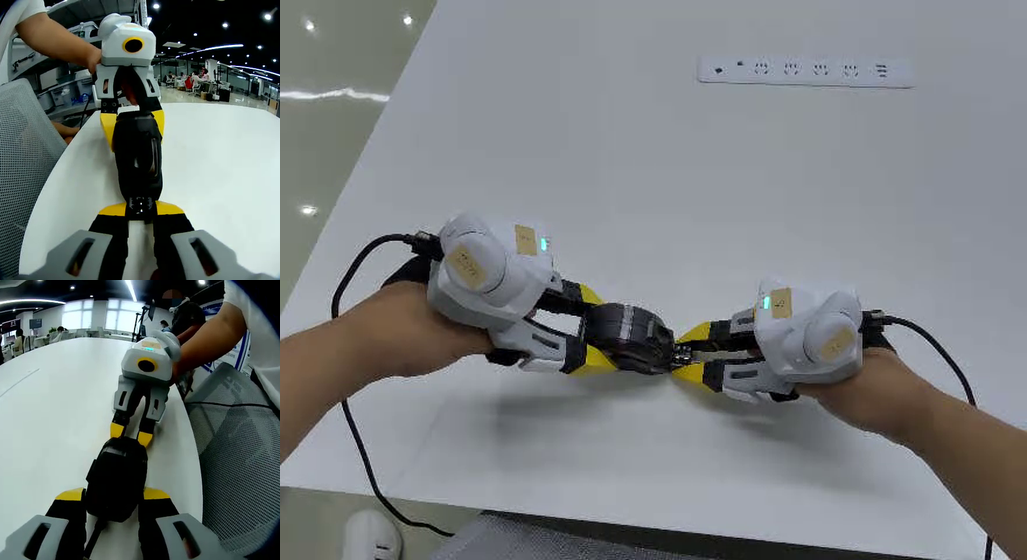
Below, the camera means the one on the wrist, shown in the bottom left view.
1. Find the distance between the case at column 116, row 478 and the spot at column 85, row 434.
0.14 m
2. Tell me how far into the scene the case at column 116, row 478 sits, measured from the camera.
0.08 m
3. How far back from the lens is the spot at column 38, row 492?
0.10 m
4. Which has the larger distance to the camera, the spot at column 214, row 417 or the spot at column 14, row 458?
the spot at column 214, row 417
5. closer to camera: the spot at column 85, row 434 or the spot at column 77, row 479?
the spot at column 77, row 479
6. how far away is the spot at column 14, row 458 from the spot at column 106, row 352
0.72 m
